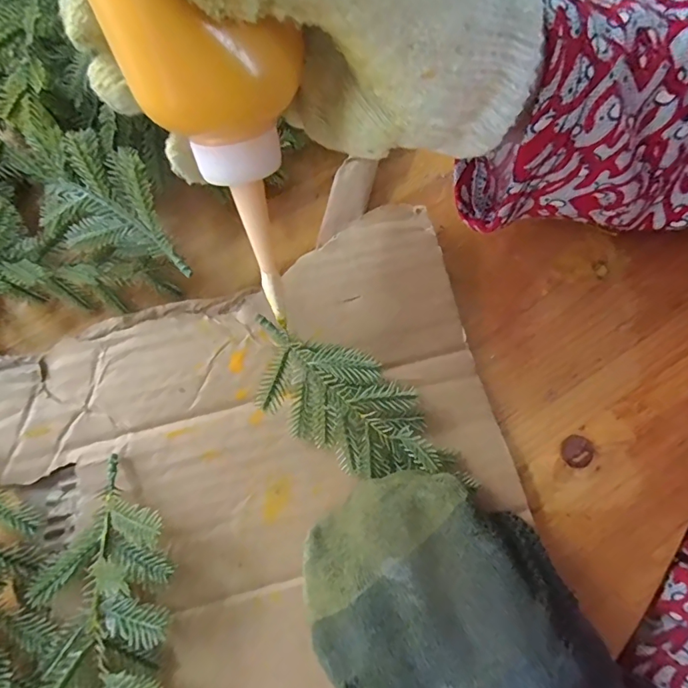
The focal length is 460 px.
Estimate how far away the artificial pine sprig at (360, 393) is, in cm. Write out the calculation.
Edges: (275, 345), (477, 485)
Physical size ≈ 11.4 cm
Size in the image = sqrt((477 - 275)^2 + (485 - 345)^2) = 246 px
Depth = focal length * physical size / size in the image = 460 * 11.4 / 246 = 21.3 cm
